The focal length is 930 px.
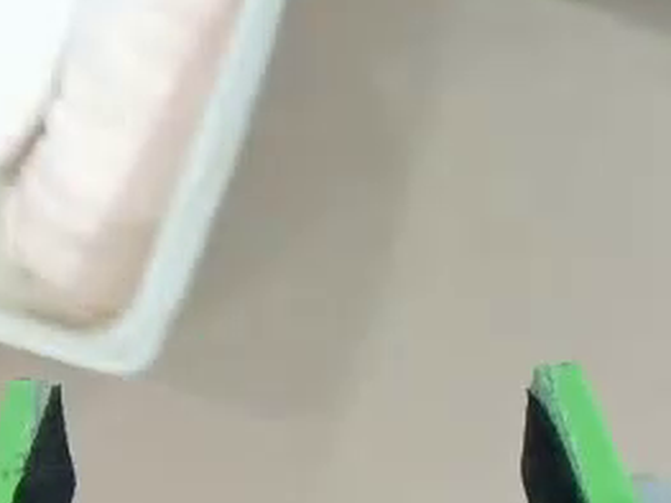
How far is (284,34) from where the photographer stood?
47.7cm

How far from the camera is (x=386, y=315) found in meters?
0.466

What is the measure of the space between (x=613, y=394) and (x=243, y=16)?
28.8 centimetres

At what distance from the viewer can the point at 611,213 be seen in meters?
0.497

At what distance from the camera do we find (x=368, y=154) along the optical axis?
1.562 ft

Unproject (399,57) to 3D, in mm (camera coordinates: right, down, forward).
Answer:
(35, -103, 487)

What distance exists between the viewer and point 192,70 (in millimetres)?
358

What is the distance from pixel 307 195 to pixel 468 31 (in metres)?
0.130

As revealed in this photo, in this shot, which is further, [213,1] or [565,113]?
[565,113]

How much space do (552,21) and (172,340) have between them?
0.900ft

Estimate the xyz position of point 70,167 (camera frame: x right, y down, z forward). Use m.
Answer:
(-0.110, -0.034, 0.372)

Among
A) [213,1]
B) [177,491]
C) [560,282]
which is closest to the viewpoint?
[213,1]

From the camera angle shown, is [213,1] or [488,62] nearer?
[213,1]

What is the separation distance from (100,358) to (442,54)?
265 millimetres

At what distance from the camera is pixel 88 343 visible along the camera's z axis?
1.010 ft

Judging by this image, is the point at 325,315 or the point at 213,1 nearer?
the point at 213,1

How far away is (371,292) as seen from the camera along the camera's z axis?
46.6 cm

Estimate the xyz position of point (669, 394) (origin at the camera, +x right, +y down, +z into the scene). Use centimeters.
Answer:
(18.4, 8.1, 48.7)

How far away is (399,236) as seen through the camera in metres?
0.473

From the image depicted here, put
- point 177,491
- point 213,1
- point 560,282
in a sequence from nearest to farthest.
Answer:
point 213,1
point 177,491
point 560,282

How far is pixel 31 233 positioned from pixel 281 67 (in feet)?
0.519

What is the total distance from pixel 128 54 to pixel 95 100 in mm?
23

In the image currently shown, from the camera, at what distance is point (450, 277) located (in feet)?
1.558
